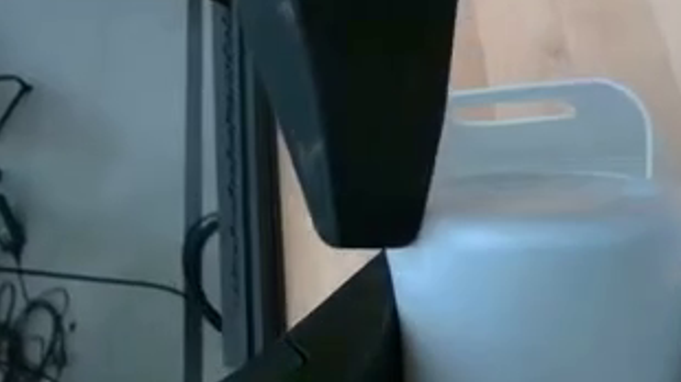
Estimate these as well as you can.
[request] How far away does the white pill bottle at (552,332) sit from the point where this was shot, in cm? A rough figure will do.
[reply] About 7 cm
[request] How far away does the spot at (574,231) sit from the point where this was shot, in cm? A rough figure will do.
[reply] About 7 cm
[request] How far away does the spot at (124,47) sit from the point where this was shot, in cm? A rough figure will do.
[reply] About 247 cm
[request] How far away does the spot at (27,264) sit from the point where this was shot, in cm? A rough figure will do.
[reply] About 252 cm
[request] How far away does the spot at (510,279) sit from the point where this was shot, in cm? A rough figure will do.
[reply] About 7 cm
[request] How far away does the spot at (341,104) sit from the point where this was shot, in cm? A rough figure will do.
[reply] About 7 cm
